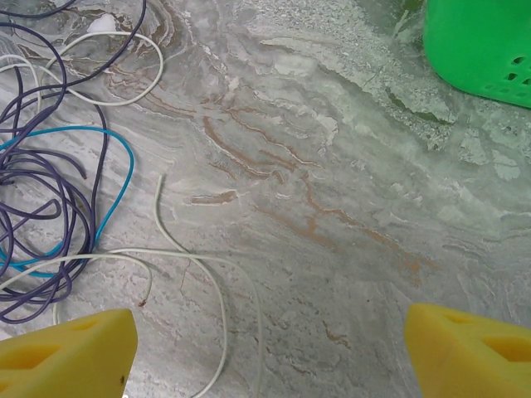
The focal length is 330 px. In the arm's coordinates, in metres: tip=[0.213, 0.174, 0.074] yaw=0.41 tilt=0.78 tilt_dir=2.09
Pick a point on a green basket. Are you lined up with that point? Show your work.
Green basket: pixel (476, 39)
Going straight down, the gripper lands at: (285, 318)
Gap right in the picture: about 0.085 m
Gap up in the picture: about 0.105 m
Picture right, in the arm's axes = (cos(yaw), sin(yaw)) = (cos(0.41), sin(0.41)) = (0.917, 0.399)
Picture up, in the arm's axes = (-sin(yaw), cos(yaw)) = (-0.399, 0.917)
Move = gap right * picture right + gap up * picture up = 0.085 * (0.917, 0.399) + 0.105 * (-0.399, 0.917) = (0.036, 0.130) m
New position = tip + move = (0.213, 0.174) + (0.036, 0.130) = (0.249, 0.304) m
Length of the move = sqrt(0.036^2 + 0.130^2) = 0.135 m
Lined up (within 0.02 m)? 0.135 >= 0.02, so no
